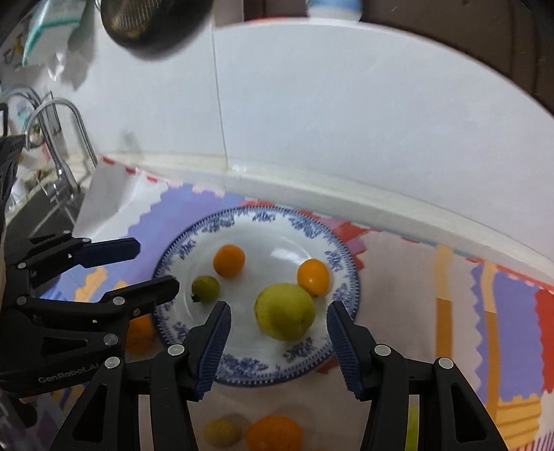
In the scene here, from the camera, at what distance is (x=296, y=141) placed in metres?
0.262

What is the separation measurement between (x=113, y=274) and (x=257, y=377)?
22.7 cm

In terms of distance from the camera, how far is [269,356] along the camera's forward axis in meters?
0.169

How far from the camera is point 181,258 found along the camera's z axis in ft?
0.811

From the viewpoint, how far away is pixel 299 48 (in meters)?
0.182

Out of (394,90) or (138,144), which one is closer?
(394,90)

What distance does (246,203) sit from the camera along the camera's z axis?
31.6cm

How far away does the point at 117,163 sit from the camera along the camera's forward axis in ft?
1.059

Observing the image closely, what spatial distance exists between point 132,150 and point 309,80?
370 millimetres

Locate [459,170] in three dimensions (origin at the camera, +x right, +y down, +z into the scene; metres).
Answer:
(0.204, -0.068, 0.192)

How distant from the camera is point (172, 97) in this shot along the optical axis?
0.272 meters

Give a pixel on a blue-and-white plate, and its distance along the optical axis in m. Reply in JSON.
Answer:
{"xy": [186, 249], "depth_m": 0.256}

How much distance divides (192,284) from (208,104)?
22.7cm

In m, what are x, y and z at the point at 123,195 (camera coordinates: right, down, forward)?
(-0.281, -0.061, 0.350)

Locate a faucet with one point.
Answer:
[66, 175]

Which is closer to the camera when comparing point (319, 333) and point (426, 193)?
point (319, 333)

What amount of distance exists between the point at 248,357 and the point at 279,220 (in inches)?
6.72

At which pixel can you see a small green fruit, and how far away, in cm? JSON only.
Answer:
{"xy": [205, 289], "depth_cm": 20.2}

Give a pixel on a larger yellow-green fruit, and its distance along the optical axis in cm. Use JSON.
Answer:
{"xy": [284, 311], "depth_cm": 16.4}

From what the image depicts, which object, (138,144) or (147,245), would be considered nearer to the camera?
(147,245)

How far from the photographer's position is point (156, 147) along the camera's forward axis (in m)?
0.352
